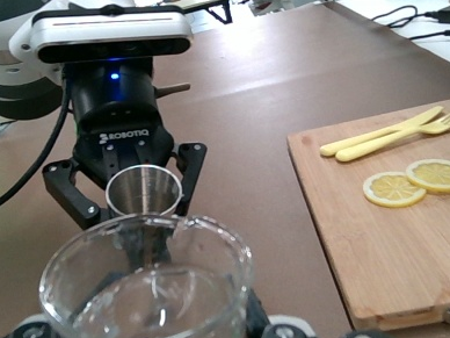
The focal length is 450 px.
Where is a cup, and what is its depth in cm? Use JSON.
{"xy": [143, 296], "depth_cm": 14.2}
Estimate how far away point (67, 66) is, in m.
0.32
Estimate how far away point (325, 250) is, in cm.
40.9
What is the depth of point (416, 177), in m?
0.43
